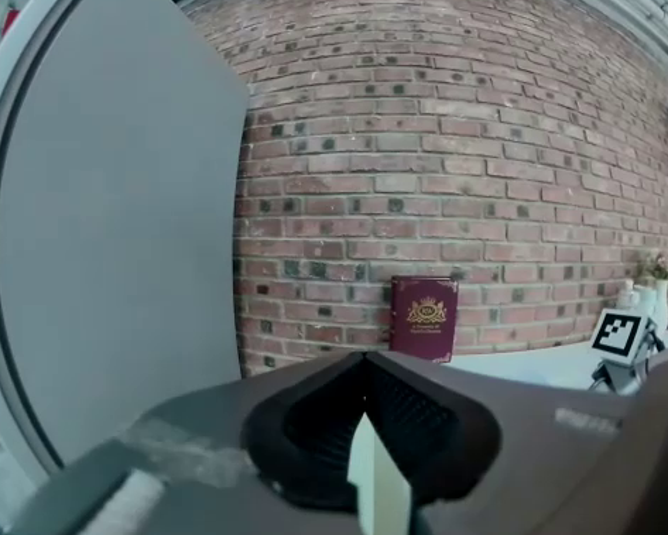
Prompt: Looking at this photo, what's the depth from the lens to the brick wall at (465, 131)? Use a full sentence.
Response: In this image, the depth of the brick wall at (465, 131) is roughly 44.0 cm.

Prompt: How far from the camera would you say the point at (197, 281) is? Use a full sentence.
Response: Looking through the camera, the point at (197, 281) is about 42.9 cm away.

